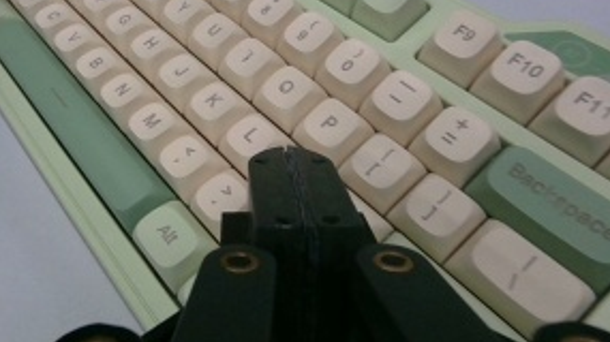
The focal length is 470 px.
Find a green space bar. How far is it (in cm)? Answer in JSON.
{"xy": [127, 182], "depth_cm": 14.2}
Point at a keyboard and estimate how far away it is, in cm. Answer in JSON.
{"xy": [185, 33], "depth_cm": 17.0}
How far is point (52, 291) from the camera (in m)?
0.16
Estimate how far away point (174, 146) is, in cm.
14.3
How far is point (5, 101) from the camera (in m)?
0.18
